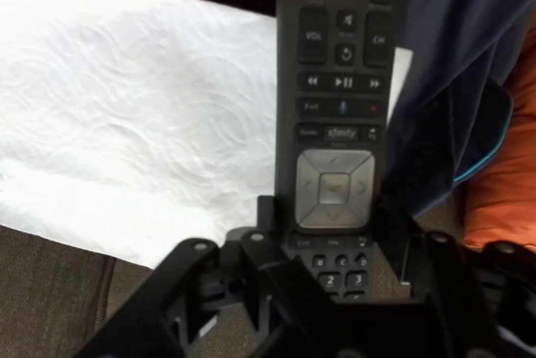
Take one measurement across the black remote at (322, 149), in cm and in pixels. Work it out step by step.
Actual size ≈ 4.4 cm
Endpoints: (276, 149), (383, 150)
Size in the image = √((383 − 276)² + (150 − 149)²) = 107 px
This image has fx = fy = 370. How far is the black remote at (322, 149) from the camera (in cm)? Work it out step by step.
Depth = focal length × actual size / size in the image = 370 × 4.4 / 107 = 15.2 cm
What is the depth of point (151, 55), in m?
0.199
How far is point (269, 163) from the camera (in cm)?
22.4
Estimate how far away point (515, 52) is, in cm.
38.5
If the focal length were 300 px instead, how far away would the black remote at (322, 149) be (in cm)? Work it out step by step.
Depth = focal length × actual size / size in the image = 300 × 4.4 / 107 = 12.3 cm
